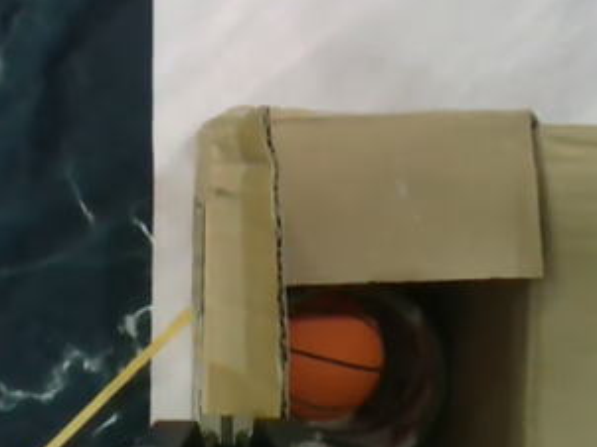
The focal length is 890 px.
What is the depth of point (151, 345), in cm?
44.0
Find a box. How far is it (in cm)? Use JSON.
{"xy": [542, 224], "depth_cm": 30.4}
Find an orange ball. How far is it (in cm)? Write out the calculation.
Position in the image: (337, 341)
Edges: (337, 315), (337, 418)
Size in the image = 418 - 315 = 103 px
Physical size ≈ 4.6 cm
Distance = focal length * physical size / size in the image = 890 * 4.6 / 103 = 39.7 cm
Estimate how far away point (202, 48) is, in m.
0.438
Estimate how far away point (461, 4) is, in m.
0.447
